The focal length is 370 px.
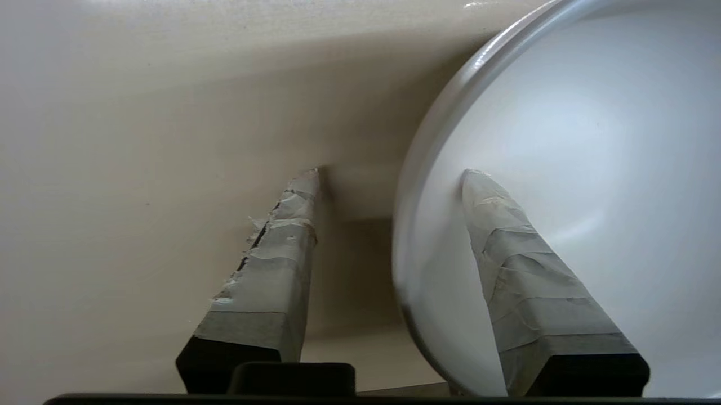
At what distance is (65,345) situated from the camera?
163 millimetres

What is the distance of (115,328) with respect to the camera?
0.161m

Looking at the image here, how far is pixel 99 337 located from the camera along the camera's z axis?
16.3 cm

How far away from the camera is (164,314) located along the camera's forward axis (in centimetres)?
15.9

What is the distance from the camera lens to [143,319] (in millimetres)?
160

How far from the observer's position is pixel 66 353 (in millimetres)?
164

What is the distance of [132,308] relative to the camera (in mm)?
157

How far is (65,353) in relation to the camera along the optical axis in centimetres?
16.4

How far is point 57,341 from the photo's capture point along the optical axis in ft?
0.529
